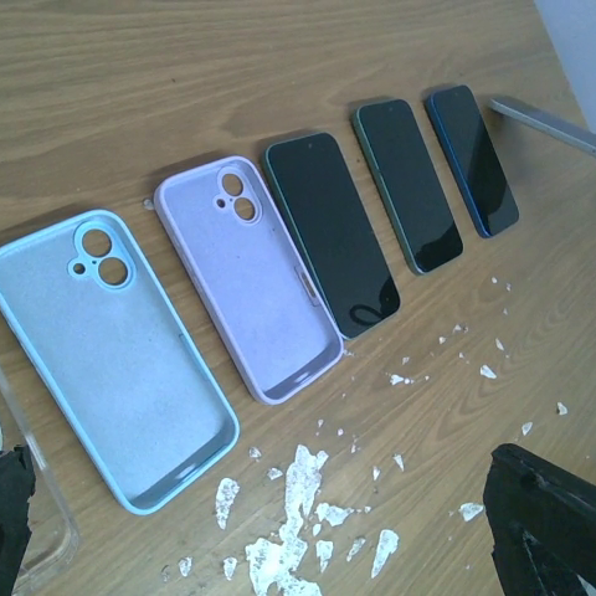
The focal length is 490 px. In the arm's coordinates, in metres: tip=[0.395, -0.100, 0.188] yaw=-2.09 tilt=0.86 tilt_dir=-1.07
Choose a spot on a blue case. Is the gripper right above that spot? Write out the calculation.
Blue case: pixel (112, 350)
Going straight down, the gripper lands at: (75, 450)
Gap right in the image: about 0.014 m
Gap up in the image: about 0.050 m
Image right, in the arm's axes = (cos(yaw), sin(yaw)) = (cos(-2.09), sin(-2.09)) = (-0.496, -0.868)
Image up, in the arm's axes = (-sin(yaw), cos(yaw)) = (0.868, -0.496)
Move = gap right * image right + gap up * image up = 0.014 * (-0.496, -0.868) + 0.050 * (0.868, -0.496) = (0.036, -0.037) m
New position = tip + move = (0.395, -0.100) + (0.036, -0.037) = (0.431, -0.137) m
Distance to move = sqrt(0.036^2 + (-0.037)^2) = 0.052 m
Lined up (within 0.02 m)? 0.052 >= 0.02, so no
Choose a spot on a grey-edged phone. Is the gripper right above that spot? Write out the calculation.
Grey-edged phone: pixel (385, 124)
Going straight down, the gripper lands at: (75, 450)
Gap right in the image: about 0.224 m
Gap up in the image: about 0.253 m
Image right, in the arm's axes = (cos(yaw), sin(yaw)) = (cos(-2.09), sin(-2.09)) = (-0.496, -0.868)
Image up, in the arm's axes = (-sin(yaw), cos(yaw)) = (0.868, -0.496)
Move = gap right * image right + gap up * image up = 0.224 * (-0.496, -0.868) + 0.253 * (0.868, -0.496) = (0.108, -0.320) m
New position = tip + move = (0.395, -0.100) + (0.108, -0.320) = (0.503, -0.420) m
Distance to move = sqrt(0.108^2 + (-0.320)^2) = 0.338 m
Lined up (within 0.02 m)? 0.338 >= 0.02, so no
